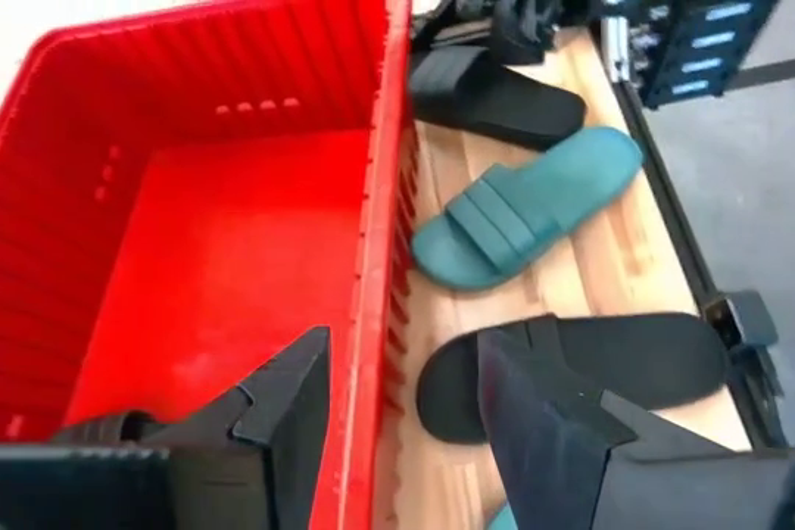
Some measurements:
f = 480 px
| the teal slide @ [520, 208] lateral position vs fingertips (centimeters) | right 14.4 |
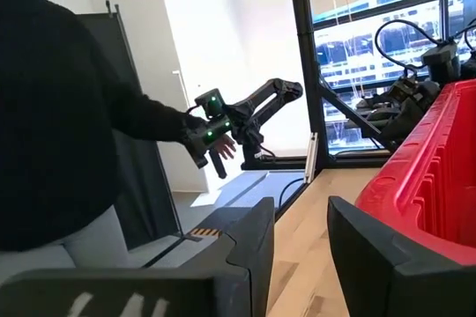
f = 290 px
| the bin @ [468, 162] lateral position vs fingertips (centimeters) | right 27.9 |
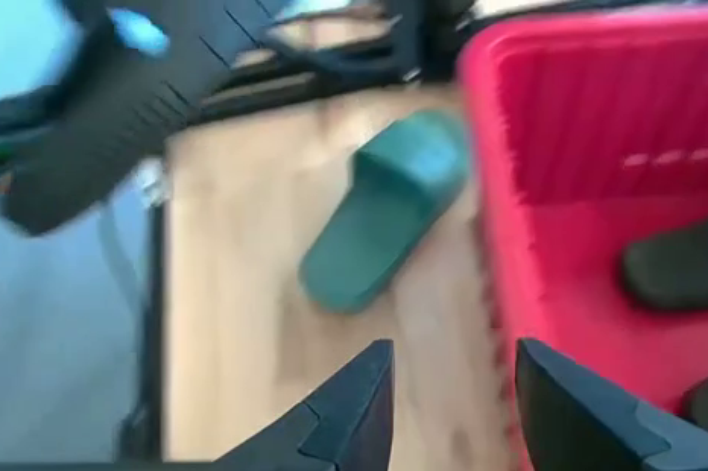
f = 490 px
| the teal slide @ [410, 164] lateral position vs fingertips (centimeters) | left 1.4 |
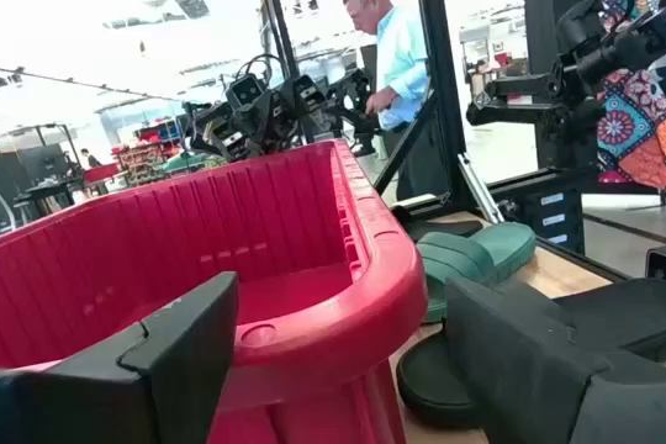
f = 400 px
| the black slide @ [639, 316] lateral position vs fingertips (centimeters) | right 27.7 |
